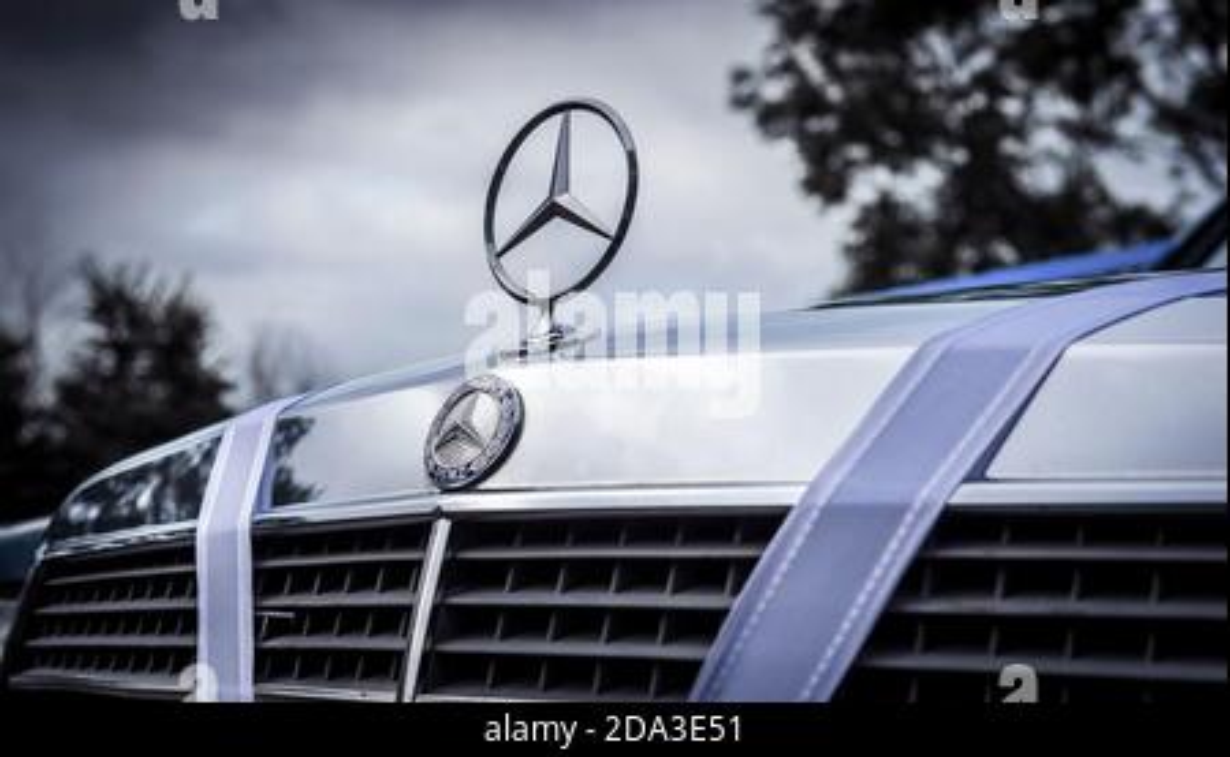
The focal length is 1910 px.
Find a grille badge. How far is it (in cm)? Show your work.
Position in the image: (474, 433)
Edges: (435, 485), (507, 383)
Span in the image = √((507 − 435)² + (485 − 383)²) = 125 px
Physical span ≈ 5.2 cm
Depth = focal length × physical span / span in the image = 1910 × 5.2 / 125 = 79.5 cm
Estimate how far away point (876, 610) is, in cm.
67.7
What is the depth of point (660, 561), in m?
0.731
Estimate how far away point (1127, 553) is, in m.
0.655
